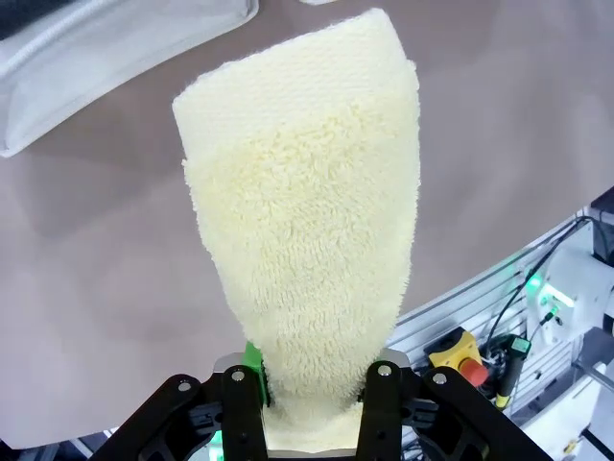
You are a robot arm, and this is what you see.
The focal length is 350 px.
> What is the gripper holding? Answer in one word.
Towel
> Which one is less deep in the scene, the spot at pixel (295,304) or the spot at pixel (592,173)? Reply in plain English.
Of the spot at pixel (295,304) and the spot at pixel (592,173), the shallower in depth is the spot at pixel (295,304).
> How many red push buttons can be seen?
Just one
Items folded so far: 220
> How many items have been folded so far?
So far, 220 items have been folded.
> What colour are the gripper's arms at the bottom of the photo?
Mostly black
